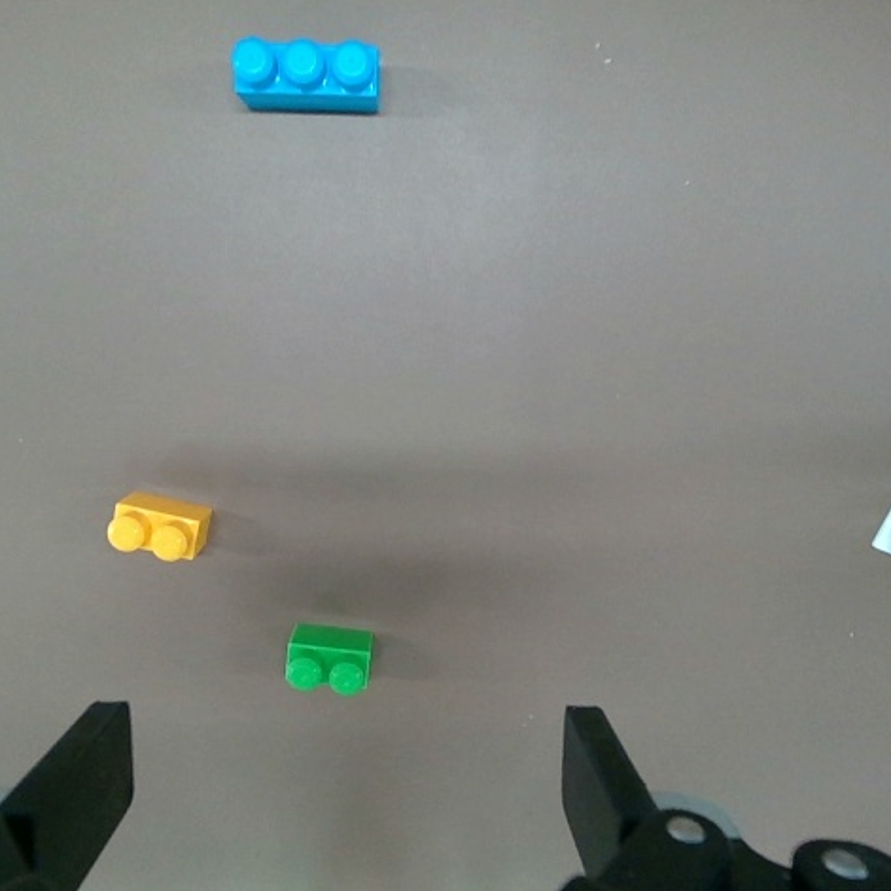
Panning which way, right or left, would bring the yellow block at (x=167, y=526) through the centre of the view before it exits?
Left.

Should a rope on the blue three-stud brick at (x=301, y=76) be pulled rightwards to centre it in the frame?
Yes.

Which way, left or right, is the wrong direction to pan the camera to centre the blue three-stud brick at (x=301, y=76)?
Right.

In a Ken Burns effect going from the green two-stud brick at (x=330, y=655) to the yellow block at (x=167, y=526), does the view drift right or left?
Left.

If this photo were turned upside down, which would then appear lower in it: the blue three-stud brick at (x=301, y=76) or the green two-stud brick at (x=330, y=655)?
The blue three-stud brick.

